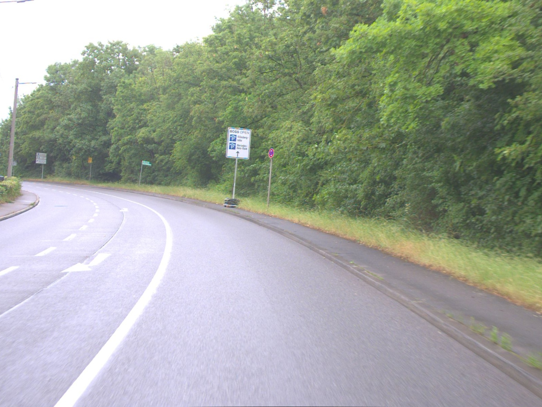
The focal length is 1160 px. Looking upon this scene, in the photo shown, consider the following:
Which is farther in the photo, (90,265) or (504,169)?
(504,169)

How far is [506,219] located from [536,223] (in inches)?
55.9

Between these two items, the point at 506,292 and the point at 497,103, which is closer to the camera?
the point at 506,292

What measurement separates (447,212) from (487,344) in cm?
2111

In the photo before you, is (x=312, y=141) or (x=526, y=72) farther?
(x=312, y=141)

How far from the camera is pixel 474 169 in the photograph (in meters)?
23.3

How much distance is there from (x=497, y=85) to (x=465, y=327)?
956 centimetres

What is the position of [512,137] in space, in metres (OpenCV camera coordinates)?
(4.65, -1.26, 22.26)

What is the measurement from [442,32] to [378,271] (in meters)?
4.88

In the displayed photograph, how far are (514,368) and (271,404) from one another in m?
2.38

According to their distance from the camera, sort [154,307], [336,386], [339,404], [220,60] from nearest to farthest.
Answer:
[339,404], [336,386], [154,307], [220,60]

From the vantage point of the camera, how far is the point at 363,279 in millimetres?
18648

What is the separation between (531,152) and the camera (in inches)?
837

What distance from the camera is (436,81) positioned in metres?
24.8

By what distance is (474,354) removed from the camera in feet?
34.1

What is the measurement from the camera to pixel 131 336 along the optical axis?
11481 millimetres

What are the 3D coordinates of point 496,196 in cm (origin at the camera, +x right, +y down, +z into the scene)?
(478, -14, 2460)

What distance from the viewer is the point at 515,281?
15.4 meters

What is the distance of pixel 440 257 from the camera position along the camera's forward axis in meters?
20.4

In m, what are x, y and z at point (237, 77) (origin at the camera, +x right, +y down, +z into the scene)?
(-2.15, -8.20, 75.93)

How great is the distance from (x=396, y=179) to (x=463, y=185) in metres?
12.4

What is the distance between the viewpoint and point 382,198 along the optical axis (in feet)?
130

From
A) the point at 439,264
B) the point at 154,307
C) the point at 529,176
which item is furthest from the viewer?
the point at 529,176
